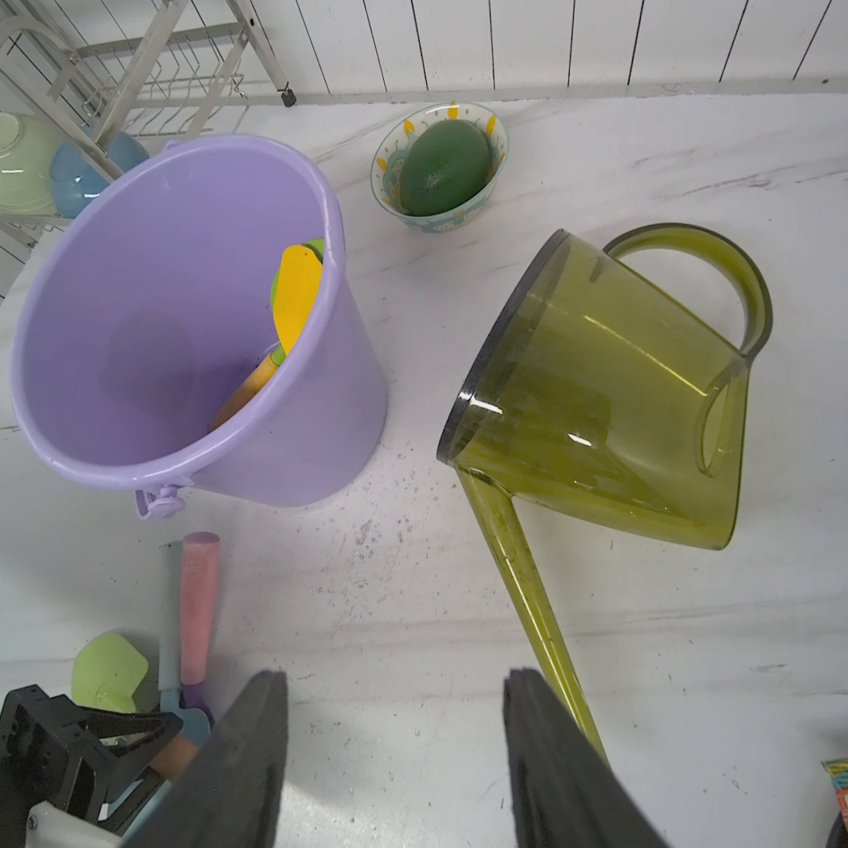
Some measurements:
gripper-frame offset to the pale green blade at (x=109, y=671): left 9 inches, down 9 inches, forward 7 inches
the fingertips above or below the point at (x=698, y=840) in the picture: above
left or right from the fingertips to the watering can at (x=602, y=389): right
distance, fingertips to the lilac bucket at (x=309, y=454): 8 inches
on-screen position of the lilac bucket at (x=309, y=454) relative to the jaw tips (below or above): above
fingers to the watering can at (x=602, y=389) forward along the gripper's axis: 7 inches
